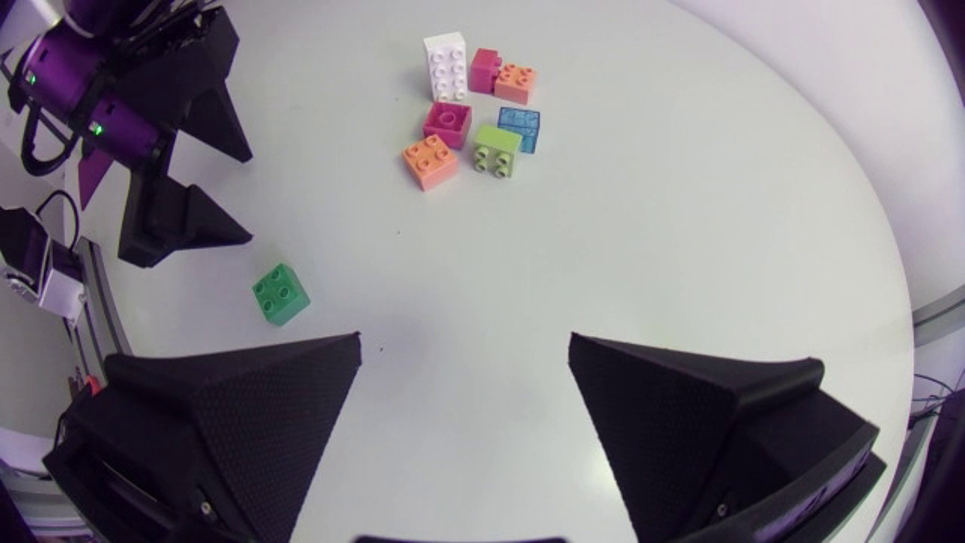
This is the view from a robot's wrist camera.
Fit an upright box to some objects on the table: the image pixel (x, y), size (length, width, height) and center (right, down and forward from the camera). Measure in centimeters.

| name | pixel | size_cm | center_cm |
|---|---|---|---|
| green toy block | [279, 294] | [3.6, 3.4, 2.2] | [-14.1, 1.9, 21.4] |
| green toy block | [495, 148] | [3.0, 2.6, 3.1] | [1.0, -8.6, 24.5] |
| orange toy block | [430, 160] | [3.3, 3.3, 2.2] | [-3.9, -8.0, 24.7] |
| magenta toy block | [451, 122] | [3.7, 3.6, 2.3] | [-2.6, -11.6, 25.9] |

